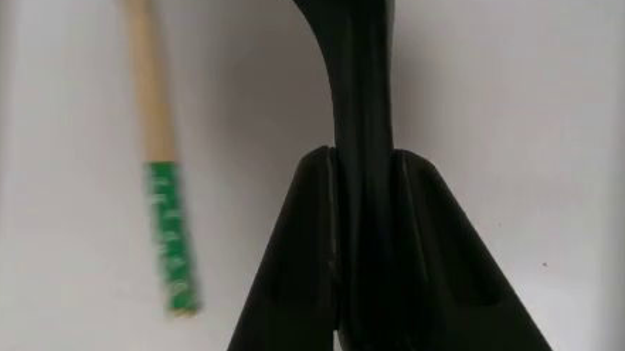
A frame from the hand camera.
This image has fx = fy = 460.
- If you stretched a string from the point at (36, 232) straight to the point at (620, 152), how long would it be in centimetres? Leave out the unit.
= 28.8
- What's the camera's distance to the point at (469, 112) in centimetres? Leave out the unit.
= 22.6
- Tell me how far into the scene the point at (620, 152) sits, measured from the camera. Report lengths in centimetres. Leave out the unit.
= 22.2
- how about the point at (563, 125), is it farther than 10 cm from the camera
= Yes.
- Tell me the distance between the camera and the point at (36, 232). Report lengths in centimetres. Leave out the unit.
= 22.8
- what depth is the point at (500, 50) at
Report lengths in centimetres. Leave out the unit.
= 22.5
